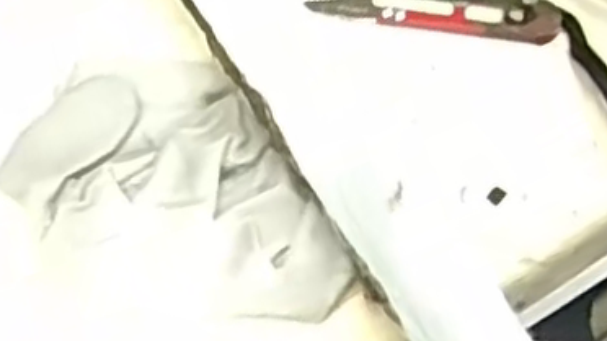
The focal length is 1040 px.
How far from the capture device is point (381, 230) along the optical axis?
336 mm

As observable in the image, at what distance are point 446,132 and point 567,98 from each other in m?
0.047

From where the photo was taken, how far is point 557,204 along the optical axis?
0.365 meters

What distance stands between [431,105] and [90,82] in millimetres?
127

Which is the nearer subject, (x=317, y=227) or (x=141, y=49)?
(x=317, y=227)

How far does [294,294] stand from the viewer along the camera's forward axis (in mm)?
347

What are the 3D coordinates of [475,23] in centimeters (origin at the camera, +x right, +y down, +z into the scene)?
(6.5, -5.5, 39.9)

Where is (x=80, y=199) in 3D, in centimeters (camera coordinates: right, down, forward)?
(-7.7, 1.0, 36.1)

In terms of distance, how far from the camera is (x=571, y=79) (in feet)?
1.272

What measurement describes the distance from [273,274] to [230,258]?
0.016 m

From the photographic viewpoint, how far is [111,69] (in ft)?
1.326

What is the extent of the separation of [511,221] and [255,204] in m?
0.091

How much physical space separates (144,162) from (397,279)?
0.102 m

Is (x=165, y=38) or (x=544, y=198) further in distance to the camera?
(x=165, y=38)

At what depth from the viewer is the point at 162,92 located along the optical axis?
0.398m

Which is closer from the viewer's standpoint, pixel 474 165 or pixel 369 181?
pixel 369 181

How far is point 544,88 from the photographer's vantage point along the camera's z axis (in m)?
0.388

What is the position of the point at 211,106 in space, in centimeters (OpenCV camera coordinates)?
(-3.3, -2.3, 38.2)

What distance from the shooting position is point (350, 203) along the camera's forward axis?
1.132ft

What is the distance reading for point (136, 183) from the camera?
36.6 centimetres

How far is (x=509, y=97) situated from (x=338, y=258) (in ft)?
0.307
